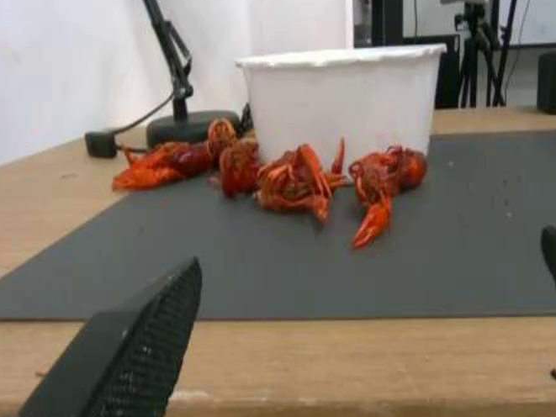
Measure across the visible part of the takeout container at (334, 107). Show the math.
True span ≈ 17.9 cm
Edge pixels: (252, 112), (433, 102)
Apparent span = √((433 - 252)² + (112 - 102)²) = 181 px
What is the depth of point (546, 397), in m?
0.155
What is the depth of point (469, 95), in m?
2.234
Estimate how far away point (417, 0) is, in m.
2.550
